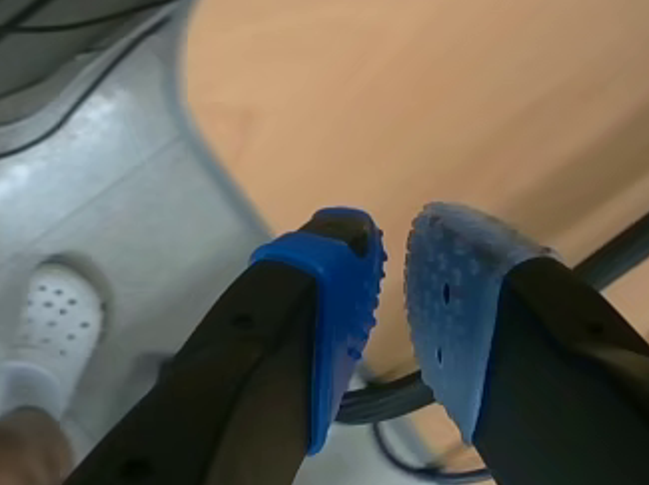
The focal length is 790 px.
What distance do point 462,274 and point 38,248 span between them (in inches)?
39.82

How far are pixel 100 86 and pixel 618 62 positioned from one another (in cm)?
80.9

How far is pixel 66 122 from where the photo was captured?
3.274 feet

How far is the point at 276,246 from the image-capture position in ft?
0.442

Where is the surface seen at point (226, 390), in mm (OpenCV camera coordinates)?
(-12, 18, 96)

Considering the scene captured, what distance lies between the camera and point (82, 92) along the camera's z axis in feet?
3.222

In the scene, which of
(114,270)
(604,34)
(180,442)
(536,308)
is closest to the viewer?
(180,442)

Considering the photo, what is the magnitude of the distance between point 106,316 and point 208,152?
843 millimetres

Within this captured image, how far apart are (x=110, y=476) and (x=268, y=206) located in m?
0.227

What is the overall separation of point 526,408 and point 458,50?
0.626ft

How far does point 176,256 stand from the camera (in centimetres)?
105.6

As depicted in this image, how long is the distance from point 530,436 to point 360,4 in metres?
0.198

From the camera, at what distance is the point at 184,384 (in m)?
0.098

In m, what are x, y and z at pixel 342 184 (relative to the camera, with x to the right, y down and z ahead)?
(0.007, -0.022, 0.302)

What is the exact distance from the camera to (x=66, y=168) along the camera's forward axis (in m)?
1.020

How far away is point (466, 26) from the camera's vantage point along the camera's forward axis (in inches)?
11.04

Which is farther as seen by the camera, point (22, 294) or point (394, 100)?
point (22, 294)

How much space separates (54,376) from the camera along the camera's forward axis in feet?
3.452

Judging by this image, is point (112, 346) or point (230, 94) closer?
point (230, 94)

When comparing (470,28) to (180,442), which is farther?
(470,28)

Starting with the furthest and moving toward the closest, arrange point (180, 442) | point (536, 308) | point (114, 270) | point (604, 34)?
point (114, 270), point (604, 34), point (536, 308), point (180, 442)

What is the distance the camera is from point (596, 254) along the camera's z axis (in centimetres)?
28.2

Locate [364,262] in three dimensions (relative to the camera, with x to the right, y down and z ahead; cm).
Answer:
(0.7, 0.4, 14.7)
